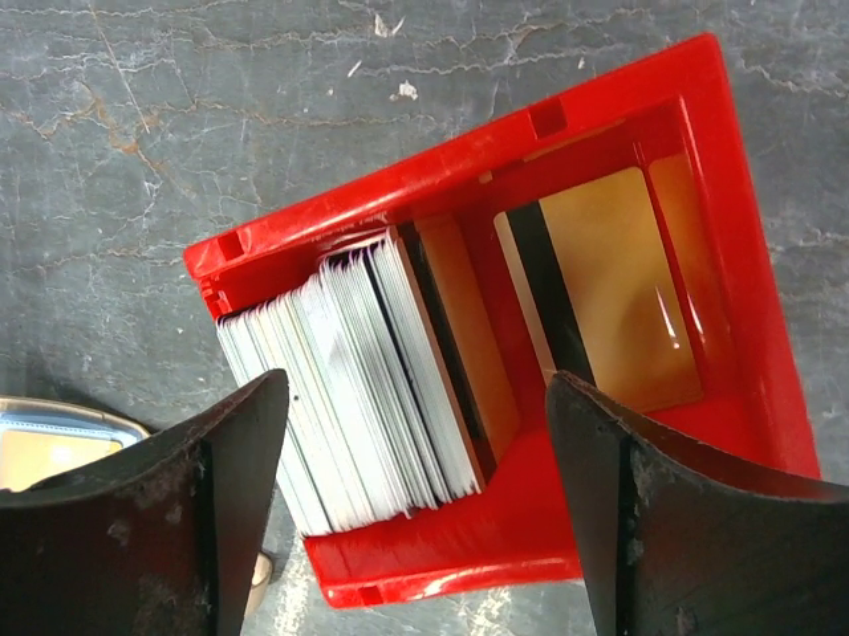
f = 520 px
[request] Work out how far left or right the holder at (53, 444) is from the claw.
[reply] 8 in to the left
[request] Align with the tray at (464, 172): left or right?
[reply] right
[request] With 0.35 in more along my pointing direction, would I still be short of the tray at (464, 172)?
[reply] yep
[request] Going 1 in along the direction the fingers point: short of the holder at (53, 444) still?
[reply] yep
